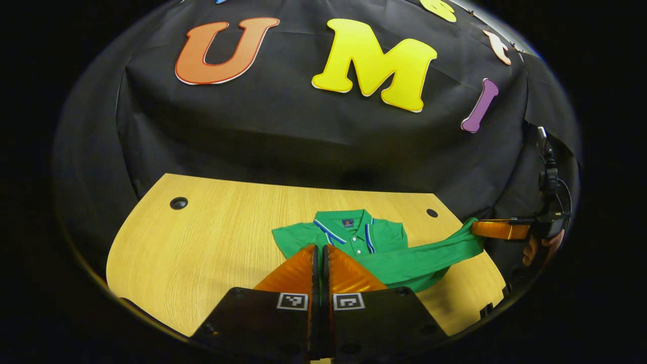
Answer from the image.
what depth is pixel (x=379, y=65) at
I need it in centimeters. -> 28.4 cm
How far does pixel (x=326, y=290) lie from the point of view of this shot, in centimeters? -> 7.3 cm
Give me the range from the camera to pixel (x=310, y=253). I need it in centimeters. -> 12.0 cm
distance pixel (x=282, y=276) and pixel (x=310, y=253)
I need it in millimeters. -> 38 mm
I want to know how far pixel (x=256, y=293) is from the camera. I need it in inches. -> 2.3 in
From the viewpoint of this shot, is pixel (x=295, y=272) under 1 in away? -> no
